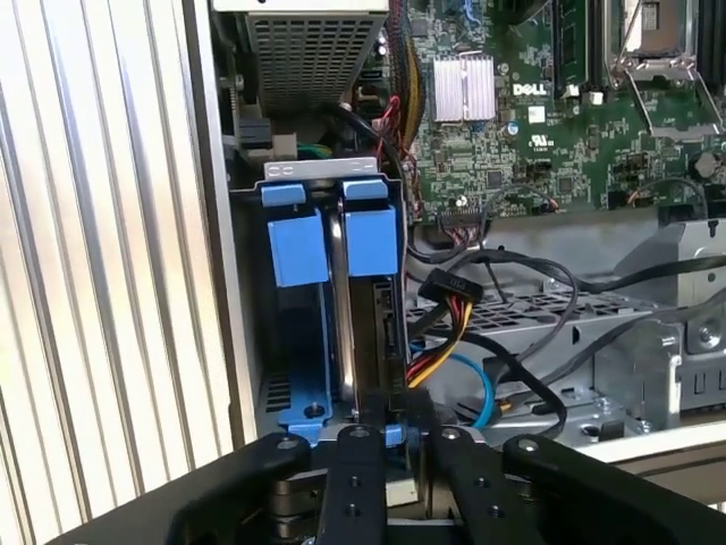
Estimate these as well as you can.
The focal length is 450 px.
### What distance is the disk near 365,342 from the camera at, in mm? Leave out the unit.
192

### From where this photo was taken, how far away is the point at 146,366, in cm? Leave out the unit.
33

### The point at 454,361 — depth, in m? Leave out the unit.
0.26

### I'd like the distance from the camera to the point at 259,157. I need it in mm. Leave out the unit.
204

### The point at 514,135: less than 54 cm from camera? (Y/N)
Y.

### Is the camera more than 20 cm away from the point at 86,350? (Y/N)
Y.

